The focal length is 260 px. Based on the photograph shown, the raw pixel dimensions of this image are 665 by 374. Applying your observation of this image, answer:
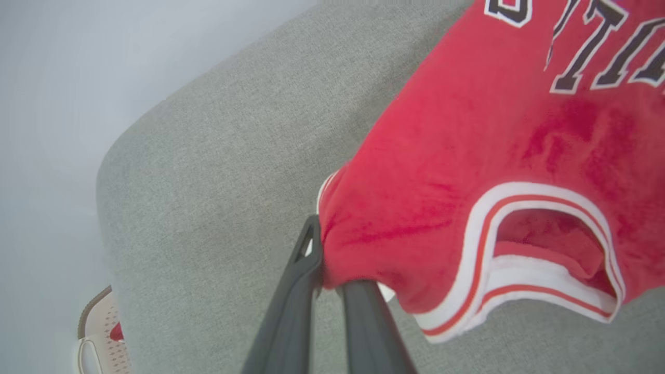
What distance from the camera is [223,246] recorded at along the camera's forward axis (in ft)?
0.734

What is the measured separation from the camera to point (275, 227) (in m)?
0.218

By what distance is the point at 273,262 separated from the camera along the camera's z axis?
0.220m

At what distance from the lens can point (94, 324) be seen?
1.589 feet

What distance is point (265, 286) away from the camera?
8.72 inches

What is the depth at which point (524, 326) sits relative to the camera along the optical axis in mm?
178

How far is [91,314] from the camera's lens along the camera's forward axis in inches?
19.64

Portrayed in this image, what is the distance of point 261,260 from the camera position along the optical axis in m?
0.222

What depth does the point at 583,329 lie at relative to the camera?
0.556 feet
